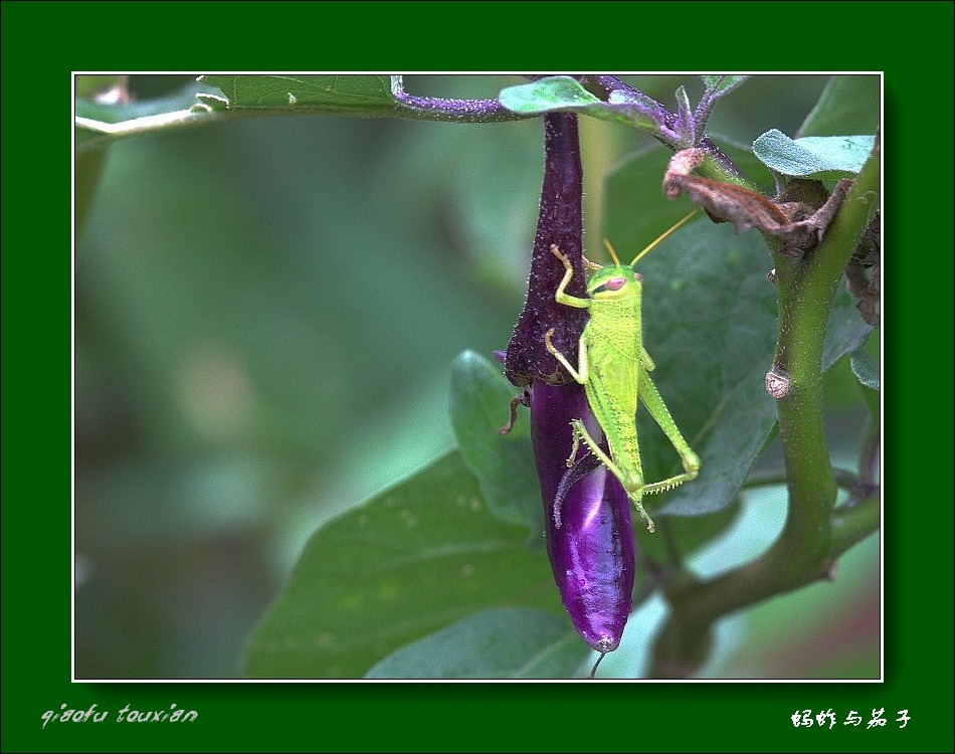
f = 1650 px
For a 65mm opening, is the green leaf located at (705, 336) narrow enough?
yes

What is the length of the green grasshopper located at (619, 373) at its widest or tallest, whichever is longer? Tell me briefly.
About 50mm, I think.

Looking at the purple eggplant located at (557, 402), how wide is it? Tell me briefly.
About 15mm, judging by the image.

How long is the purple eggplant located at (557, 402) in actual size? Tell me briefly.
I'd put the purple eggplant located at (557, 402) at 88mm.

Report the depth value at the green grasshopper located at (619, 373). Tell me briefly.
Around 282mm.

